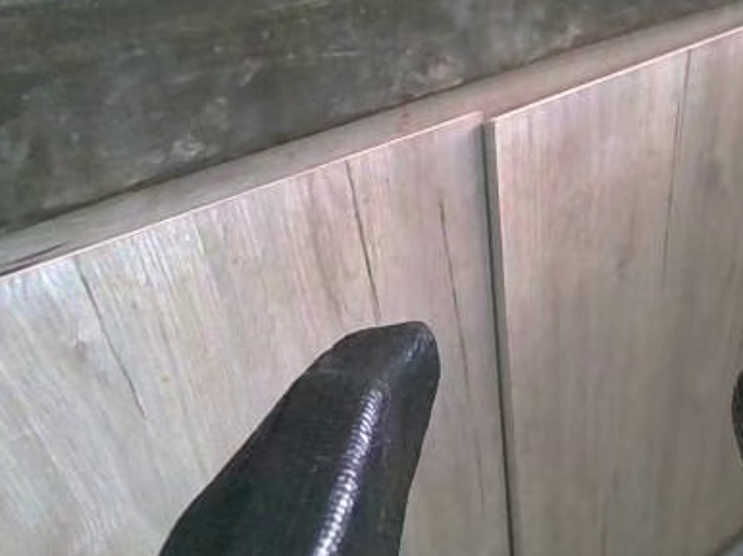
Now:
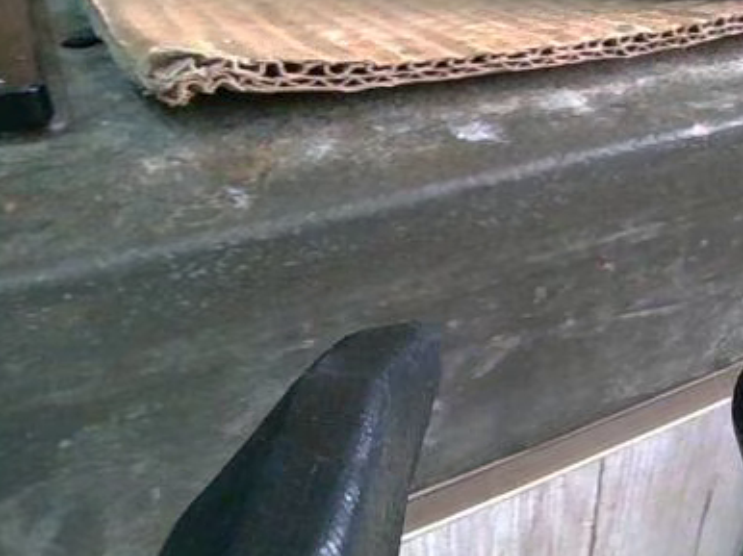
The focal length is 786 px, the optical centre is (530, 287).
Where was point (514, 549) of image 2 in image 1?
[303, 221]
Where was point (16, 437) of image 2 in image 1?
[2, 90]
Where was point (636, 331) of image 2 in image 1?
[337, 67]
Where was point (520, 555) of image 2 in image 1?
[309, 227]
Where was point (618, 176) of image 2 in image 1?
out of view
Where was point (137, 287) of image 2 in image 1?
[48, 11]
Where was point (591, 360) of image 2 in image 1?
[313, 83]
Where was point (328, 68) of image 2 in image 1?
out of view
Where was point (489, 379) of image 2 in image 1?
[250, 89]
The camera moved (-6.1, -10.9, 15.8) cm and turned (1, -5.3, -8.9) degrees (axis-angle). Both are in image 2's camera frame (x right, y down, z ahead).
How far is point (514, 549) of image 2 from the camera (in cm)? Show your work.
Same point in image 1: (303, 221)
Lens distortion: small
With the camera's turn undone = (303, 221) rotated by (-1, 5.3, 8.9) degrees = (391, 208)
Shift in y = 208 − 549 = -341 px
Pixels from centre = 208 − 287 = -79 px
Depth = (focal length × move down − pixels from centre × move ahead) / shift = (786 × (-10.9) − (-79) × 15.8) / (-341) = (-8567.4 − (-1248.2)) / (-341) = -7319.2 / (-341) = 21.5 cm
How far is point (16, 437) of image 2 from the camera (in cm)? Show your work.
Same point in image 1: (2, 90)
Lens distortion: small
With the camera's turn undone = (2, 90) rotated by (-1, 5.3, 8.9) degrees = (136, 45)
Shift in y = 45 − 437 = -392 px
Pixels from centre = 45 − 287 = -242 px
Depth = (focal length × move down − pixels from centre × move ahead) / shift = (786 × (-10.9) − (-242) × 15.8) / (-392) = (-8567.4 − (-3823.6)) / (-392) = -4743.8 / (-392) = 12.1 cm
